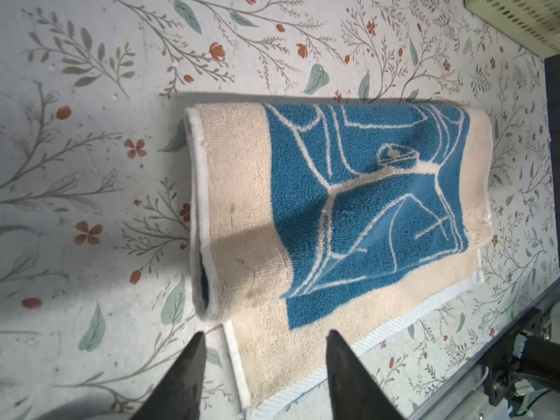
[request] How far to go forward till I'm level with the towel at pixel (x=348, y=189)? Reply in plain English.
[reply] Ignoring sideways offset, the towel at pixel (x=348, y=189) is ahead of the fingertips along the gripper's axis by 11.3 cm.
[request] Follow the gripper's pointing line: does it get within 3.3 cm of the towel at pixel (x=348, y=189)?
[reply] no
